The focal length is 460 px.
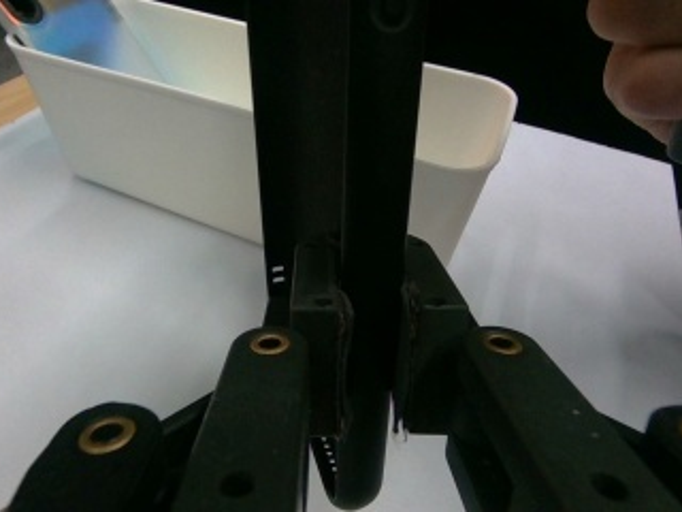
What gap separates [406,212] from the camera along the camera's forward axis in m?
0.08

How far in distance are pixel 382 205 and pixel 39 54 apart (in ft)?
0.84

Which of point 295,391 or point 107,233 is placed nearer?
point 295,391

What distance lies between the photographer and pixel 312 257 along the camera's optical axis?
96mm

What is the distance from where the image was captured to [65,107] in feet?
0.86

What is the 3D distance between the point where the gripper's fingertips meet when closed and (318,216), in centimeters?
3.0

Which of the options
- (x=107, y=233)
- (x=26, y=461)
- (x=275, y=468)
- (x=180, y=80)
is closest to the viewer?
(x=275, y=468)

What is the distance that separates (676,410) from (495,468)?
25 mm

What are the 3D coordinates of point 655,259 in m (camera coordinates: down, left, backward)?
(0.002, -0.205, -0.312)

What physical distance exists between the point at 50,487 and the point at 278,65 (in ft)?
0.31

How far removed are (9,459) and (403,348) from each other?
19.6 cm

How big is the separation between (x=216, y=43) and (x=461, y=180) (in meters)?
0.20

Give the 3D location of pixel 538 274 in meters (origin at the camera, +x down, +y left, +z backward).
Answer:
(0.011, -0.121, -0.292)

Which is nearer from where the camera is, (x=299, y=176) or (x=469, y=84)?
(x=299, y=176)

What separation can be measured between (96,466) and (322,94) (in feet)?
0.28

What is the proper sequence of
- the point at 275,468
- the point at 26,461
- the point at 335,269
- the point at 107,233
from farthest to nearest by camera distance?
the point at 107,233, the point at 26,461, the point at 335,269, the point at 275,468

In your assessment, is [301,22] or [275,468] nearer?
[275,468]

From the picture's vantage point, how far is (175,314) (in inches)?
9.63

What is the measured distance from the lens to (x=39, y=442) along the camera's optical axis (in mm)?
192

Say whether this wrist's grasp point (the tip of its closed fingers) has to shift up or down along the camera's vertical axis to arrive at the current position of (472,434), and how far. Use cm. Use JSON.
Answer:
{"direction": "down", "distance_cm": 2.1}

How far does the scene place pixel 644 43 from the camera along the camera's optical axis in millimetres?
134

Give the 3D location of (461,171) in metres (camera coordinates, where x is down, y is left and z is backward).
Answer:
(-0.035, -0.049, -0.194)

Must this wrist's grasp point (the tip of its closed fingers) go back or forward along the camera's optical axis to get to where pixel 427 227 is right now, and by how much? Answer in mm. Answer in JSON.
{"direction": "forward", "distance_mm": 107}

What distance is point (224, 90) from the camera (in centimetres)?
31.9

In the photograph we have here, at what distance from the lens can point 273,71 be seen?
0.11 m

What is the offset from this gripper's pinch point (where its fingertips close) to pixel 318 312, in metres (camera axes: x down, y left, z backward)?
(0.002, 0.007, 0.038)

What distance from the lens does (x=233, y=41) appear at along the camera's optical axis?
295 mm
